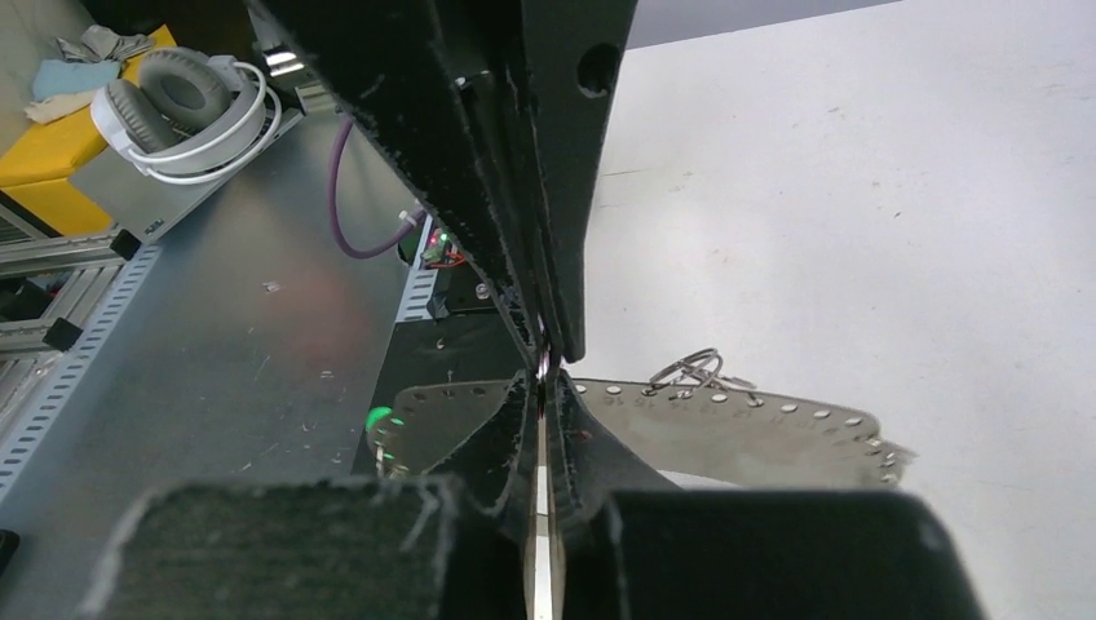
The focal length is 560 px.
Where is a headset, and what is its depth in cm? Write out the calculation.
Location: (180, 123)
Opposite edges: (128, 159), (253, 66)
Span in pixels = √((253 - 128)² + (159 - 66)²) = 156 px
Physical span ≈ 18.3 cm
Distance from the camera = focal length · physical span / span in pixels = 560 · 18.3 / 156 = 65.7 cm
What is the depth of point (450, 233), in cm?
10.6
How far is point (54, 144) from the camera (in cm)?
190.5
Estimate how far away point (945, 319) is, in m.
0.357
